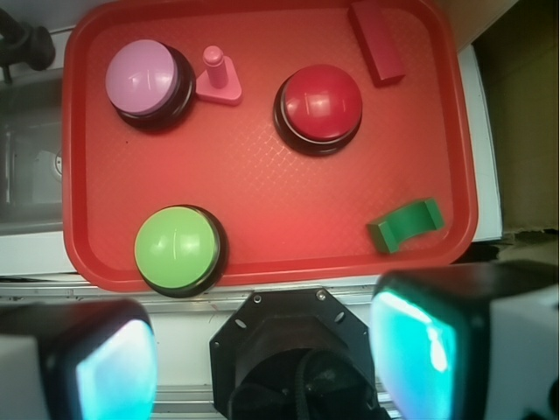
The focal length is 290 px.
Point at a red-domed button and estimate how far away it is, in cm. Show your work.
Position in the image: (319, 107)
Opposite edges: (280, 105), (361, 105)
Size in the image = 361 - 280 = 81 px
Physical size ≈ 7.5 cm
Distance = focal length × physical size / size in the image = 290 × 7.5 / 81 = 26.9 cm
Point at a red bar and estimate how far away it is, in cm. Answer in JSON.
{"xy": [376, 42], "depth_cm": 28.9}
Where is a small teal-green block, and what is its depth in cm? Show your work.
Position in the image: (407, 224)
Opposite edges: (373, 242), (438, 208)
Size in the image = √((438 - 373)² + (242 - 208)²) = 73 px
Physical size ≈ 6.8 cm
Distance = focal length × physical size / size in the image = 290 × 6.8 / 73 = 27.0 cm
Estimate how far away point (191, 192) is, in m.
0.293
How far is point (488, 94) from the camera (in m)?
0.304
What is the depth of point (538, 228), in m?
0.259
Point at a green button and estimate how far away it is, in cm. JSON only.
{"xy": [177, 249], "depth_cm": 22.8}
